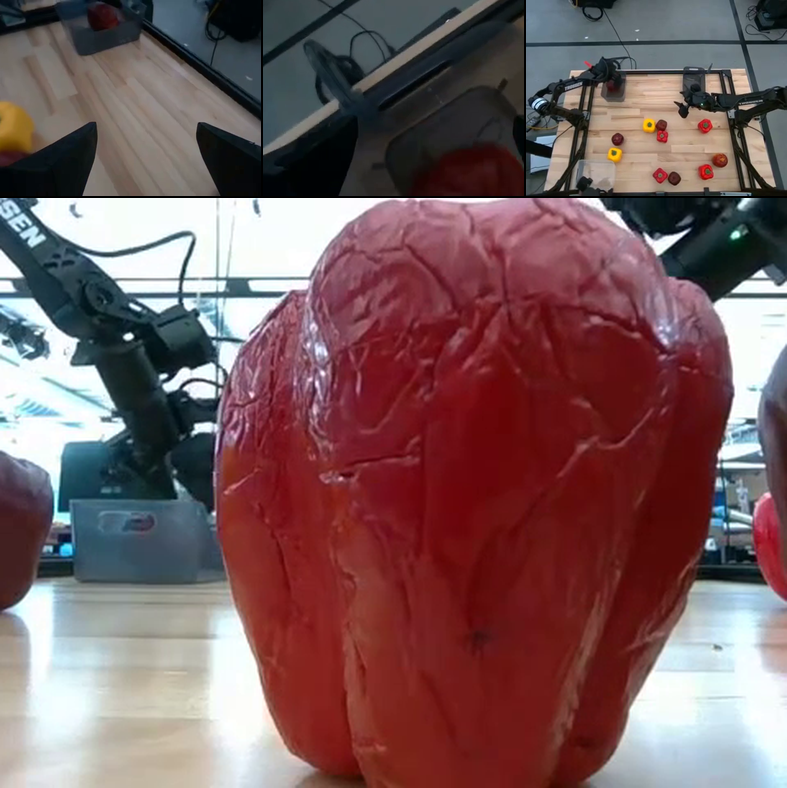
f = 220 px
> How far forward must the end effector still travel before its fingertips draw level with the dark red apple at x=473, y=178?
1.2 centimetres.
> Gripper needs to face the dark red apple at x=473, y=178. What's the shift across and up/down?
2.3 centimetres right; 4.3 centimetres down.
